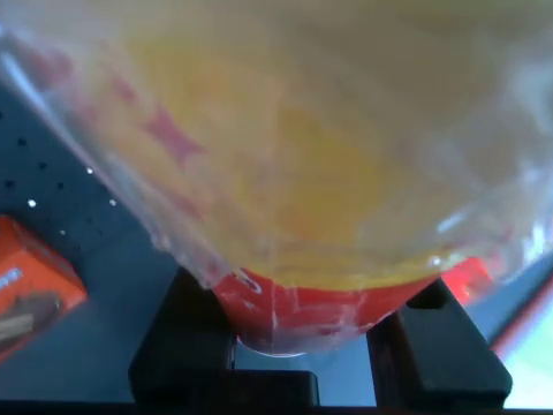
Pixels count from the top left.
<question>From the camera, how far is point (x=60, y=319)?</question>
<answer>31.2 centimetres</answer>
<question>What's the depth of point (x=547, y=271) in this frame?</question>
<answer>35.0 centimetres</answer>
<question>How far does point (x=88, y=203) lie from the point of view of this shot?</question>
<answer>30.9 centimetres</answer>
<question>Which has more distance from the camera: point (x=4, y=111) or point (x=125, y=301)?</question>
<answer>point (x=125, y=301)</answer>
